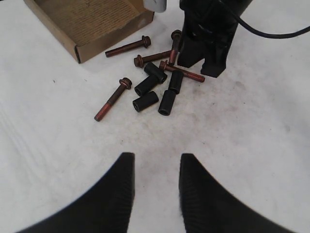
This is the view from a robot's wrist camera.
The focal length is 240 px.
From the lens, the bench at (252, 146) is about 33.9 centimeters away.
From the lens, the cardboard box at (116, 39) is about 37.4 centimeters away.
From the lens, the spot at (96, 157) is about 30.3 centimeters away.
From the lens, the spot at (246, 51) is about 41.2 centimeters away.
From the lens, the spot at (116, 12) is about 40.8 centimeters away.
